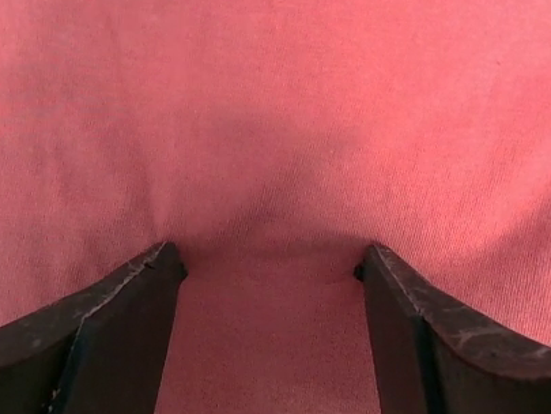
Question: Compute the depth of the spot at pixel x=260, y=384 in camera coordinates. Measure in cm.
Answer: Roughly 15.1 cm.

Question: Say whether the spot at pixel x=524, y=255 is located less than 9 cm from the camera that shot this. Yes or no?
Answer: no

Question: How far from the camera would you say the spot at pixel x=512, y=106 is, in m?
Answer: Approximately 0.142 m.

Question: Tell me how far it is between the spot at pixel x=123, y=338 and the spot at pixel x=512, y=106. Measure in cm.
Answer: ~11.4 cm

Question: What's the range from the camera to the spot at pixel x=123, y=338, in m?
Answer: Estimated at 0.105 m.

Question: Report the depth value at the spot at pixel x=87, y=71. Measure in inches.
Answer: Looks like 5.9 in.

